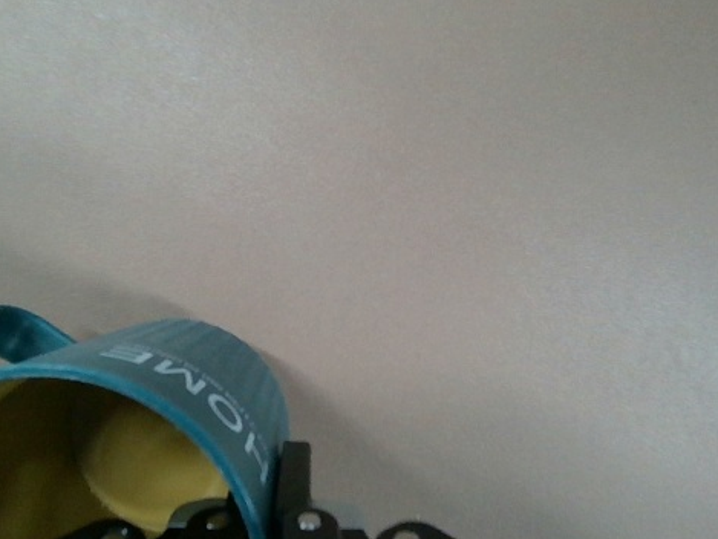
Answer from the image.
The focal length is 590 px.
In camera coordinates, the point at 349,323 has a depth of 235 millimetres.
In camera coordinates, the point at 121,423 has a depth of 200 millimetres.
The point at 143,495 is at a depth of 200 millimetres.
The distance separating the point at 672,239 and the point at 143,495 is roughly 223 millimetres.
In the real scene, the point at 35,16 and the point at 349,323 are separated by 171 millimetres, point to point.
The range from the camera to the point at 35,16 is 219 millimetres.
